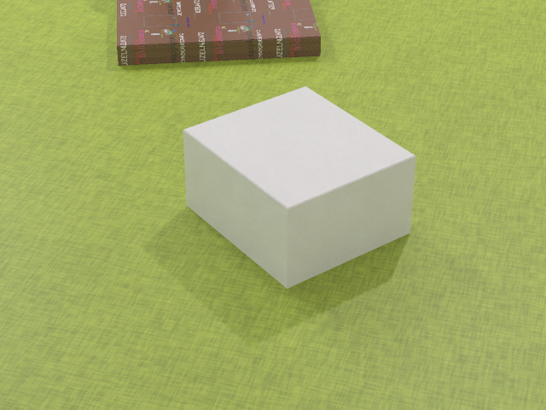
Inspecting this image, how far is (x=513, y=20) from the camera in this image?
1.18 meters

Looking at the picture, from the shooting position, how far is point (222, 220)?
0.87m

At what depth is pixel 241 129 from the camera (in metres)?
0.88

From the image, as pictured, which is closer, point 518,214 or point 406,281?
point 406,281

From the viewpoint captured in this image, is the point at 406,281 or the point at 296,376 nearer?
the point at 296,376

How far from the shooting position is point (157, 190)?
930 millimetres

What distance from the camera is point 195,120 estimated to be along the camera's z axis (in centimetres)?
101.9

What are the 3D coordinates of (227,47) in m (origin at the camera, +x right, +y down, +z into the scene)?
(-0.042, -0.143, 1.103)

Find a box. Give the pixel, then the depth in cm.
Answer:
(299, 184), 81.5 cm

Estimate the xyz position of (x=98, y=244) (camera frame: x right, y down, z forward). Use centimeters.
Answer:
(-12.5, 2.9, 87.1)

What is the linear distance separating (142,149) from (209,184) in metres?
0.13

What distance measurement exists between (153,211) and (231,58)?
0.824 feet

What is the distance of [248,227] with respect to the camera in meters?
0.84

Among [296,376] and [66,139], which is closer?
[296,376]

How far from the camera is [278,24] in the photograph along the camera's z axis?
112.8 cm

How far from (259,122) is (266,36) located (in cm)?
24.3

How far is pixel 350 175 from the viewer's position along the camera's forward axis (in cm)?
82.4

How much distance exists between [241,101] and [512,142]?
23.3 centimetres
